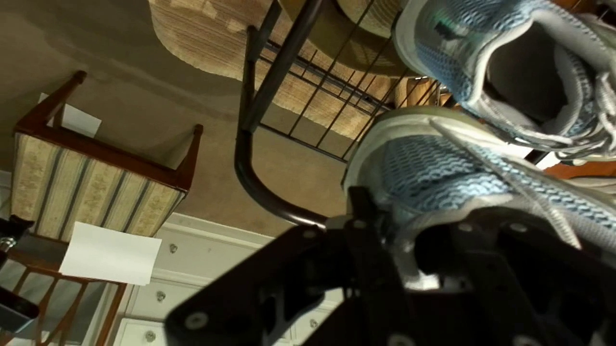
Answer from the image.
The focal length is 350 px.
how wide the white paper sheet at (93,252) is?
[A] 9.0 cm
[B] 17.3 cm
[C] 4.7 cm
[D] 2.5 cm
B
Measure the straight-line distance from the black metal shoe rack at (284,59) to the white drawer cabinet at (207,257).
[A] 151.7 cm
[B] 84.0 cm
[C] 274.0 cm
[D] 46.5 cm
A
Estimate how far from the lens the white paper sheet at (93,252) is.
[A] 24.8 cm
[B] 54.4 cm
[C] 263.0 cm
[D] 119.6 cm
D
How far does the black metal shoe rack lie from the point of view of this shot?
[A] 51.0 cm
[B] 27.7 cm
B
